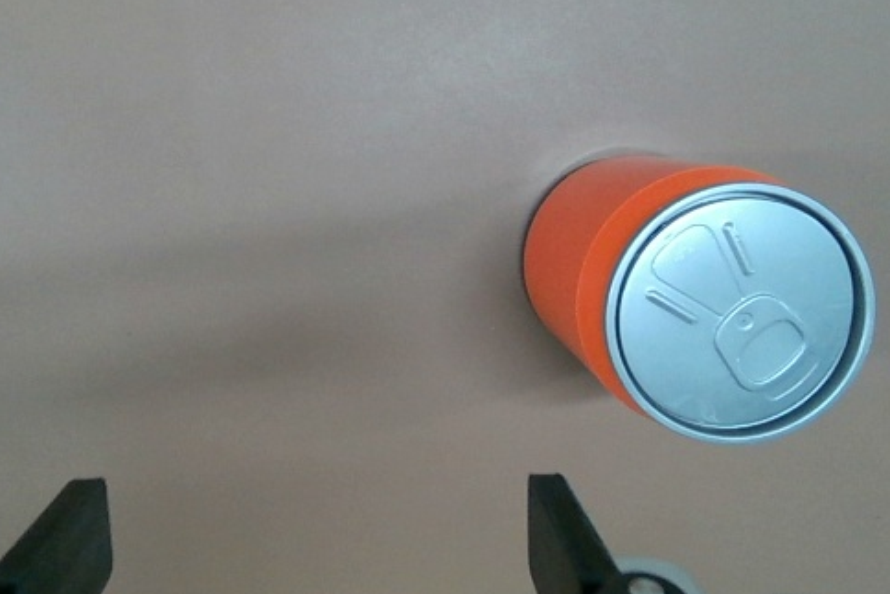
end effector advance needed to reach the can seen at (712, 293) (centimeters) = 26.6
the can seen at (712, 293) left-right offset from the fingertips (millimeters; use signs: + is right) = +224
